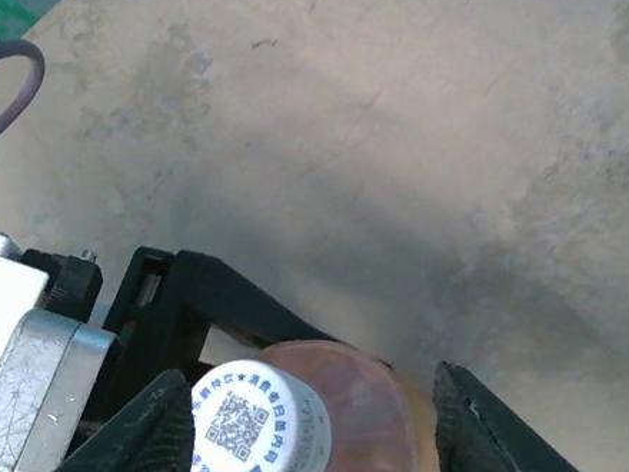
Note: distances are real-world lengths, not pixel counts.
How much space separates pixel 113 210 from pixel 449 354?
260mm

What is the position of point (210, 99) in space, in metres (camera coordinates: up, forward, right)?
(0.106, 0.431, -0.081)

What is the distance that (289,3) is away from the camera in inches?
17.69

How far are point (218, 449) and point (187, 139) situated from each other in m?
0.331

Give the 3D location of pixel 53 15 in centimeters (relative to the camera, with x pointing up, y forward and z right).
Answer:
(22.3, 54.7, -26.4)

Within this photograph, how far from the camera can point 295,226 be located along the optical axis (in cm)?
36.1

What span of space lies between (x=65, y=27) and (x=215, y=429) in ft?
1.727

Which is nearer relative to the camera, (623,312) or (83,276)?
(83,276)

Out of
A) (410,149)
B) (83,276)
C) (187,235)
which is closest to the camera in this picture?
(83,276)

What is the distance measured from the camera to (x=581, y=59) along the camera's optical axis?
13.73 inches

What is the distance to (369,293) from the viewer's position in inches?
12.88

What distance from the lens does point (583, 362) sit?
0.918ft

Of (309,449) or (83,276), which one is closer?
(309,449)

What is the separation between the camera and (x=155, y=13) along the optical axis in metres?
0.497

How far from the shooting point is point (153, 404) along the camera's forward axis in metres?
0.078

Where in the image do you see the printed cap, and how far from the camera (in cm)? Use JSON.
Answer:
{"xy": [258, 434], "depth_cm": 12.0}

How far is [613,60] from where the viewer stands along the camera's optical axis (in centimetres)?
34.1

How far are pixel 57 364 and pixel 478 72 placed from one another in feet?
1.052
